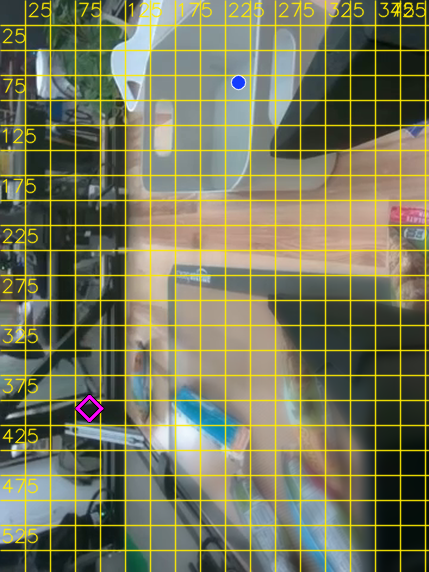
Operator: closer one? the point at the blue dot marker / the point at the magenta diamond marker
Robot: the point at the blue dot marker
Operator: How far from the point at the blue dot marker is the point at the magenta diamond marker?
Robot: roughly 613mm
